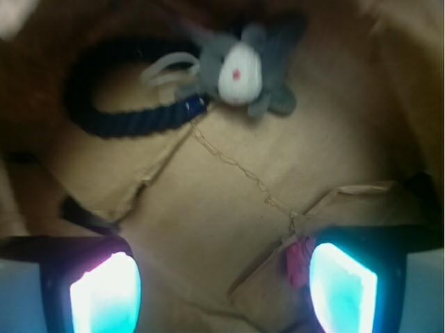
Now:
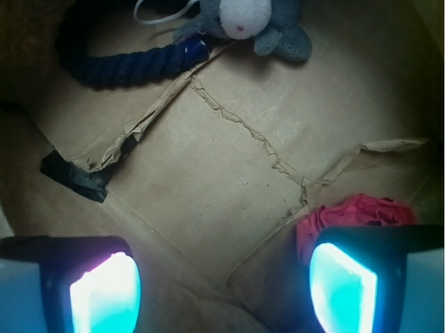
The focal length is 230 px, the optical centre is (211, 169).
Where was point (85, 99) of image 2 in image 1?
[95, 147]
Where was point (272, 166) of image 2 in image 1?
[265, 201]
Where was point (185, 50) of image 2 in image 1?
[187, 107]
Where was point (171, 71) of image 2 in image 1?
[174, 126]
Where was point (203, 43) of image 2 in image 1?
[201, 100]
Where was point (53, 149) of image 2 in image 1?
[69, 194]
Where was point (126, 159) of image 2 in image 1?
[137, 199]
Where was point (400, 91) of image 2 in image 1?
[373, 134]
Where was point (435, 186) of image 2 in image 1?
[401, 215]
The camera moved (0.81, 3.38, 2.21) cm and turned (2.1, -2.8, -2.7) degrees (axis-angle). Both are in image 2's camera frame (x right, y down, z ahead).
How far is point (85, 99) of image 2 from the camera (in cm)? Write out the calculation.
Match in image 1: (95, 147)
Lens distortion: small
Corrected for the turn = (95, 147) rotated by (-2.1, 2.8, 2.7) degrees = (110, 151)
Disparity in y = 151 - 99 = 52 px
Pixels from centre = 151 - 169 = -18 px
Depth = (focal length · move down - pixels from centre · move ahead) / disparity = (230 · 3.38 - (-18) · 2.21) / 52 = (777.4 - (-39.78)) / 52 = 817.18 / 52 = 15.7 cm
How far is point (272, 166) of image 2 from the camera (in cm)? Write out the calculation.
Match in image 1: (265, 201)
Lens distortion: small
Corrected for the turn = (265, 201) rotated by (-2.1, 2.8, 2.7) degrees = (276, 213)
Disparity in y = 213 - 166 = 47 px
Pixels from centre = 213 - 169 = 44 px
Depth = (focal length · move down - pixels from centre · move ahead) / disparity = (230 · 3.38 - 44 · 2.21) / 47 = (777.4 - 97.24) / 47 = 680.16 / 47 = 14.5 cm
